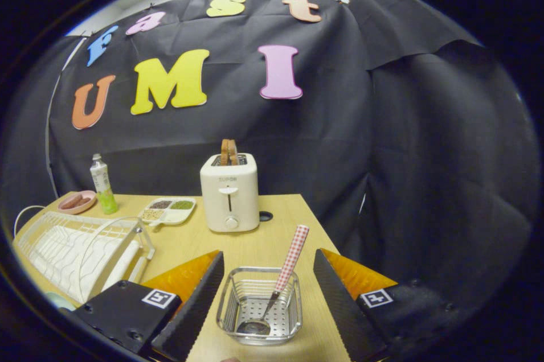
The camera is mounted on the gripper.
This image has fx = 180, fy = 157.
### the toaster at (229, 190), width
about 5.1 inches

